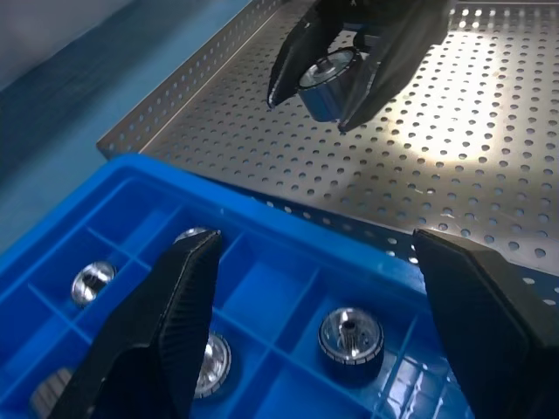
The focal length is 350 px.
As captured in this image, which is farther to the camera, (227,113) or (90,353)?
(227,113)

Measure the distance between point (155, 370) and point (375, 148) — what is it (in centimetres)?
28.7

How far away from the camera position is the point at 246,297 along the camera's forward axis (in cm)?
22.4

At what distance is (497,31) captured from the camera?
39.9 centimetres

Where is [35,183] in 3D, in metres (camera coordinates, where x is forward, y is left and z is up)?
(0.376, 0.272, 0.031)

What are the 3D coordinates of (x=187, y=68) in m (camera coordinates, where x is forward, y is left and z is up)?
(0.418, 0.115, 0.175)

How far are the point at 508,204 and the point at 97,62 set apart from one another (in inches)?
22.79

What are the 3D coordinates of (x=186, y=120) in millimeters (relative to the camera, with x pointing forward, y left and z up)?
(402, 111, 106)

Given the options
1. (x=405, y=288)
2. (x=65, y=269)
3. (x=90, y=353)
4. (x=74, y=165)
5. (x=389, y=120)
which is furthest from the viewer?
(x=74, y=165)

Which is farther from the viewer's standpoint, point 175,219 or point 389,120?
point 389,120

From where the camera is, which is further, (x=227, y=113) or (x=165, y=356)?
(x=227, y=113)

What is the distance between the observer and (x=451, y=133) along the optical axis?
0.310 metres

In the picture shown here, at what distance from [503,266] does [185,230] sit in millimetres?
218

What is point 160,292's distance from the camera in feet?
0.228

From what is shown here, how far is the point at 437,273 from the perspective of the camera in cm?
9.0

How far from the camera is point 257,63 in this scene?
0.452 m

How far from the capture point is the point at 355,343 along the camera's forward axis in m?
0.177

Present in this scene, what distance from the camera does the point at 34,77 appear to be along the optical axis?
537mm

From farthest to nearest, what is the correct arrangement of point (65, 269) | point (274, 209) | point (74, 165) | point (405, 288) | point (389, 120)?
1. point (74, 165)
2. point (389, 120)
3. point (65, 269)
4. point (274, 209)
5. point (405, 288)

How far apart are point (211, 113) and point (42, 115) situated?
253 mm

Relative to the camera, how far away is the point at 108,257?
0.861 feet

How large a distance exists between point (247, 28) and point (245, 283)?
1.331 ft

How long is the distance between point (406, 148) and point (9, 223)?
15.50 inches
